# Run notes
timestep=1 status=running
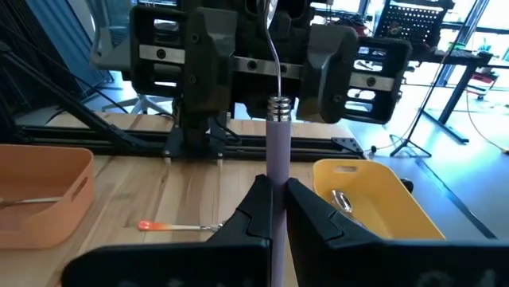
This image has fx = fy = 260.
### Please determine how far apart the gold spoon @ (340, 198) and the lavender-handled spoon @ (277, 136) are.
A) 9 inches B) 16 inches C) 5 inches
B

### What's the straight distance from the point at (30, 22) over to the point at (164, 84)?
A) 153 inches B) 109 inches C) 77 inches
B

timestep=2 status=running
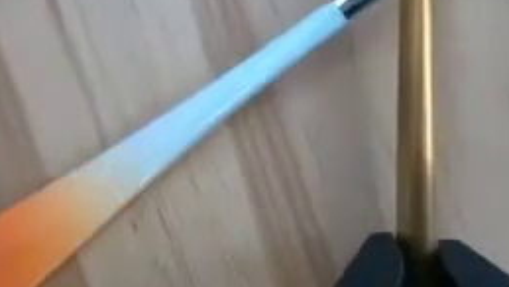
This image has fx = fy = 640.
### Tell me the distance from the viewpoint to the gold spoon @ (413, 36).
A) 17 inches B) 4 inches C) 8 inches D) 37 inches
B

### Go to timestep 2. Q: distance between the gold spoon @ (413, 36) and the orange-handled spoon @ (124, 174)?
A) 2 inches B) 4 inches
A

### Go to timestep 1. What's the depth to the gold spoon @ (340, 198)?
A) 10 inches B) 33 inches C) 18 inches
C

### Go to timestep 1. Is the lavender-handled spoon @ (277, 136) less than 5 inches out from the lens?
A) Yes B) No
A

